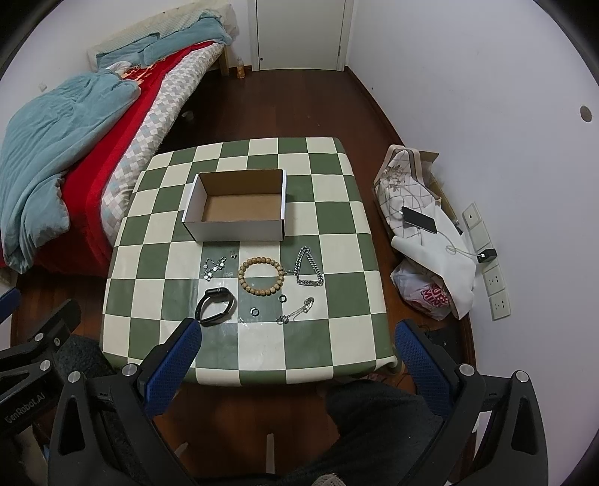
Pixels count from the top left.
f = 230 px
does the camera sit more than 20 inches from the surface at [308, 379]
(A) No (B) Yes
A
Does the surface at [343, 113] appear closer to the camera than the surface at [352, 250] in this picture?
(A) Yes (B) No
B
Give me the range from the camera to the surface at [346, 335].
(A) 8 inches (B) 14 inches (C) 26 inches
B
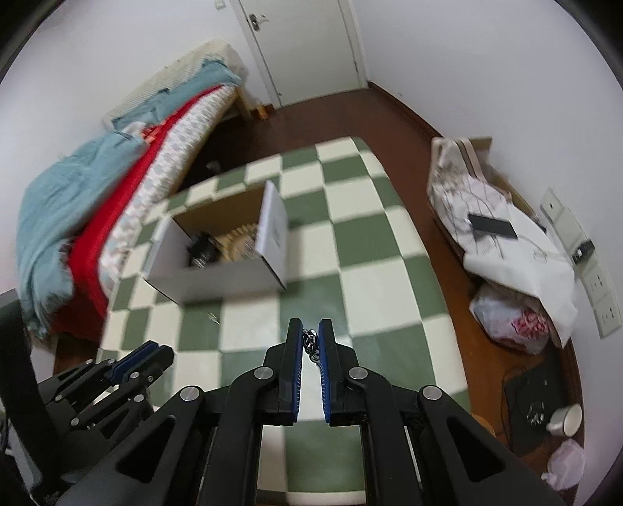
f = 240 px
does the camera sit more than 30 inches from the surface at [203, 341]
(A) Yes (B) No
B
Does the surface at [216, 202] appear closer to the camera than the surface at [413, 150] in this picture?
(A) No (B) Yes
B
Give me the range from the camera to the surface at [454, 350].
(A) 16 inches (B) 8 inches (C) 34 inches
B
